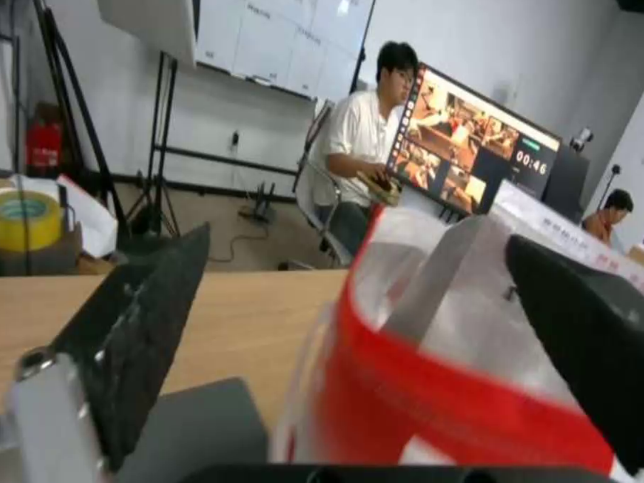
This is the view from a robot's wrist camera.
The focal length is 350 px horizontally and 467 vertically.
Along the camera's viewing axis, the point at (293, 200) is 3.4 metres out.
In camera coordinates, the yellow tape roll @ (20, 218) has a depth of 0.7 metres.
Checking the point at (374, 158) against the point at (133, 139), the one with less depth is the point at (374, 158).
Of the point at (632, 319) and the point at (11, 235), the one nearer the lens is the point at (632, 319).
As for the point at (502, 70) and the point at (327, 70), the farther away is the point at (502, 70).
